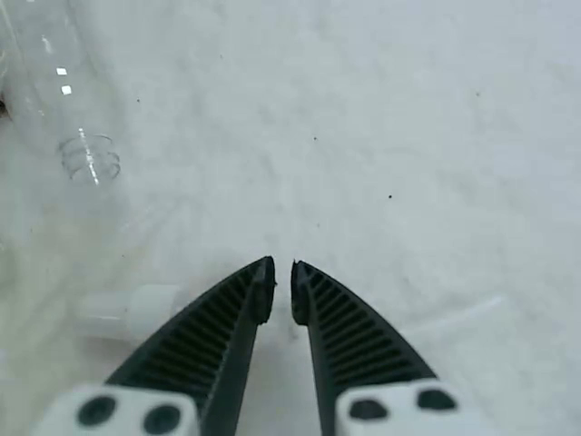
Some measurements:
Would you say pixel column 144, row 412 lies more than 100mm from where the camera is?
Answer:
no
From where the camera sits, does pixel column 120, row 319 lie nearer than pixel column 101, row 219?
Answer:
yes
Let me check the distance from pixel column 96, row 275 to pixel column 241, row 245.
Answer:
61mm
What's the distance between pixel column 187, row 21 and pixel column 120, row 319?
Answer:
135mm
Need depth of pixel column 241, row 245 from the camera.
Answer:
164mm
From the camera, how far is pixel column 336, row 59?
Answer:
178mm
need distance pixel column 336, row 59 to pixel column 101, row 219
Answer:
121mm
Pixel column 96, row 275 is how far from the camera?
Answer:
167mm
